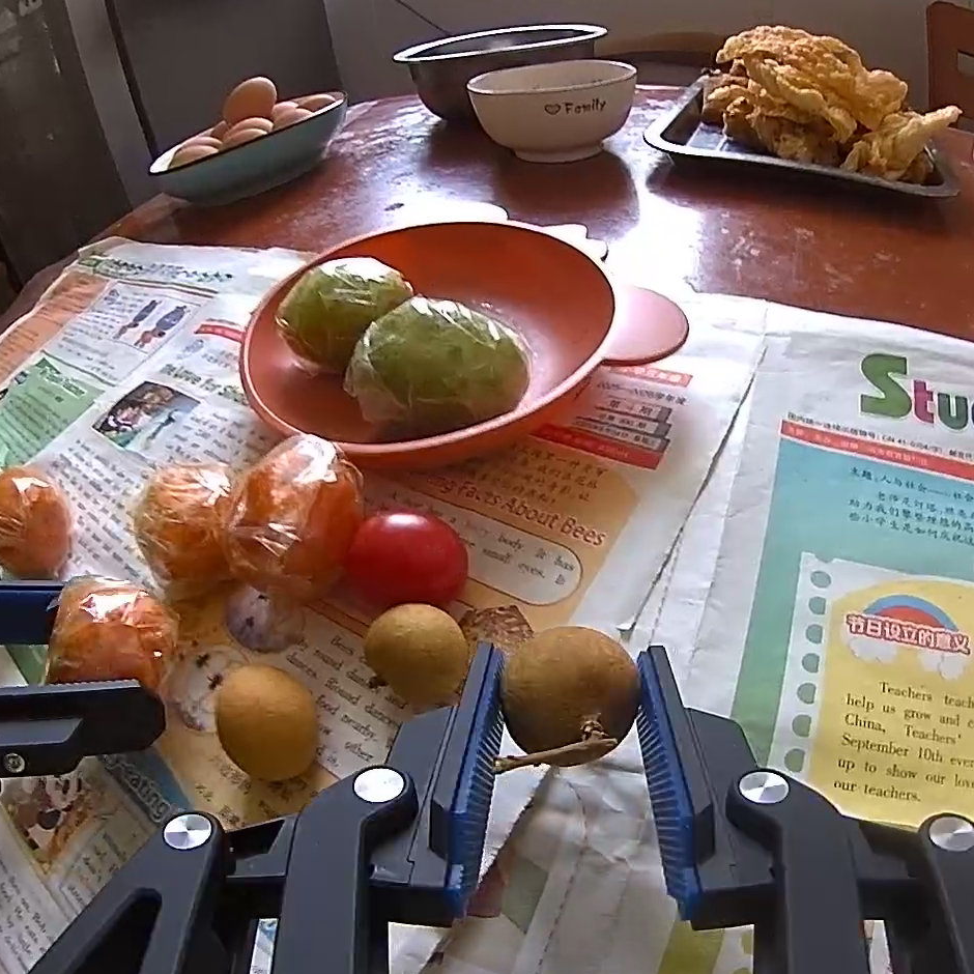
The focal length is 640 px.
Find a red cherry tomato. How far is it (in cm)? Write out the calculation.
Position in the image: (406, 557)
Edges: (345, 559), (467, 559)
Span in the image = 467 - 345 = 122 px
True span ≈ 3.0 cm
Depth = focal length · true span / span in the image = 640 · 3.0 / 122 = 15.7 cm
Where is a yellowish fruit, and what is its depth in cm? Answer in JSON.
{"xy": [262, 712], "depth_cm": 12.5}
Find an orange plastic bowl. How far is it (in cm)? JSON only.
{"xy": [526, 277], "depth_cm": 24.8}
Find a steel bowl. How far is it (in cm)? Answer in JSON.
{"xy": [440, 66], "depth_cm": 41.1}
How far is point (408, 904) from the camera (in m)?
0.066
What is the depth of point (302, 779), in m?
0.134
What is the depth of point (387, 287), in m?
0.211
